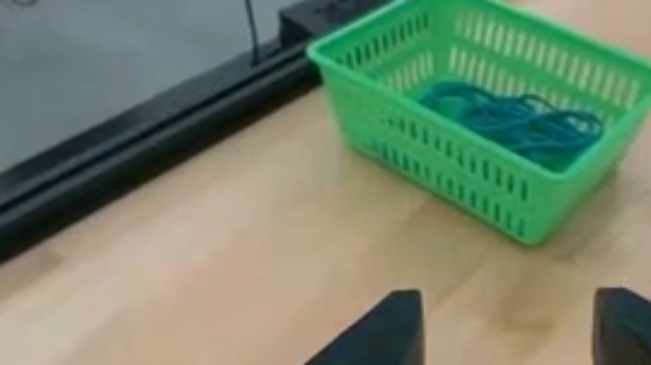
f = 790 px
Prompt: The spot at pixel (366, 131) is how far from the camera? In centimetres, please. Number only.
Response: 40.2

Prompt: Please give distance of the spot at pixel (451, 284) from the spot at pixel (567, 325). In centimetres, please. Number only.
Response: 5.4

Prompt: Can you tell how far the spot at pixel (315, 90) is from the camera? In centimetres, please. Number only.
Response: 46.8

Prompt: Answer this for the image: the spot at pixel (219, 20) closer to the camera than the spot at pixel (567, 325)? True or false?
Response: false

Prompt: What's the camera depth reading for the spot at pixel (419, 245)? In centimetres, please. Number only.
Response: 36.7

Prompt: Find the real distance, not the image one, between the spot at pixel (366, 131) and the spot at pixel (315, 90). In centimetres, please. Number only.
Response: 7.6

